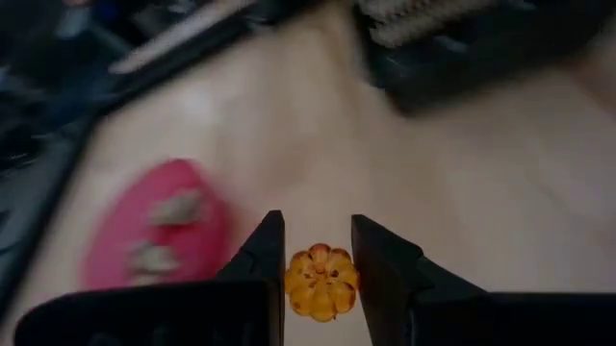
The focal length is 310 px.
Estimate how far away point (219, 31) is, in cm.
41.2
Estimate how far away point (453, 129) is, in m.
0.192
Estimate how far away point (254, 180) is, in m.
0.248
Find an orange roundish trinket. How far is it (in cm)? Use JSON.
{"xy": [320, 282], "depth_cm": 8.7}
